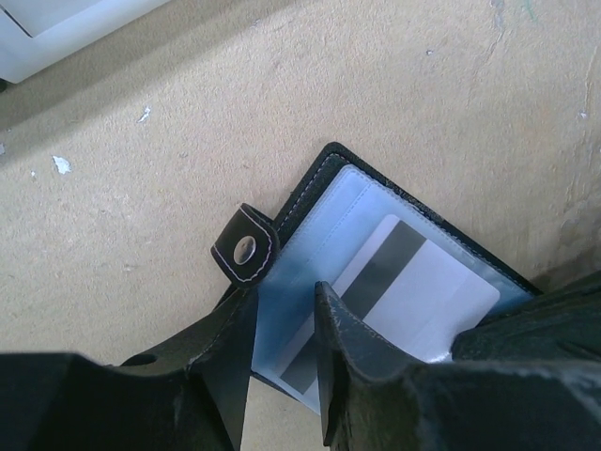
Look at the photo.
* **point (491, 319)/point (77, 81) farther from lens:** Point (491, 319)
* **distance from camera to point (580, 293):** 13 centimeters
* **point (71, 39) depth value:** 10 centimeters
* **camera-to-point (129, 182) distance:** 14 centimeters
